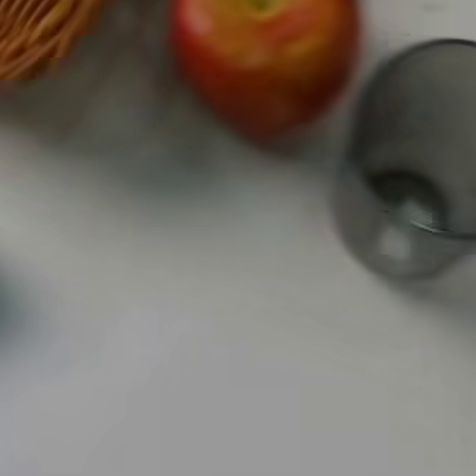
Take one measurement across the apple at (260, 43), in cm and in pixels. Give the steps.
Real size ≈ 7.4 cm
Edge pixels: (171, 43), (359, 43)
Size in pixels = 359 - 171 = 188 px
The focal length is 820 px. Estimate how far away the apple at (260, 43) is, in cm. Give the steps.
Depth = focal length · real size / size in pixels = 820 · 7.4 / 188 = 32.3 cm
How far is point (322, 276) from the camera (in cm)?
36.1
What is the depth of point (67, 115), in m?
0.379
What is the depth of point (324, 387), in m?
0.351
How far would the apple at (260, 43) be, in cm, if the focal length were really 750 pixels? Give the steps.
Depth = focal length · real size / size in pixels = 750 · 7.4 / 188 = 29.5 cm
